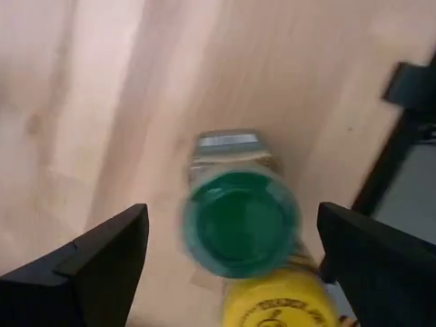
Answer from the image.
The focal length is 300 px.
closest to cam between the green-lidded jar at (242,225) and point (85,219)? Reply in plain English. Going with the green-lidded jar at (242,225).
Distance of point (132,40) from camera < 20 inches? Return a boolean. true
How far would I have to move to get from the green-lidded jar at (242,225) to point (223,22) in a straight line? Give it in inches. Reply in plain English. About 5.4 inches apart.
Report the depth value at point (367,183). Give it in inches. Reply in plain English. 8.6 inches, roughly.
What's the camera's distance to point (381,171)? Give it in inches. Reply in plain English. Around 8.5 inches.
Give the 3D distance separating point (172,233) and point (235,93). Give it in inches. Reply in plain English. About 4.5 inches, straight-line.
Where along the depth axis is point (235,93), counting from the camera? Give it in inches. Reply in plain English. It's roughly 7.9 inches from the lens.
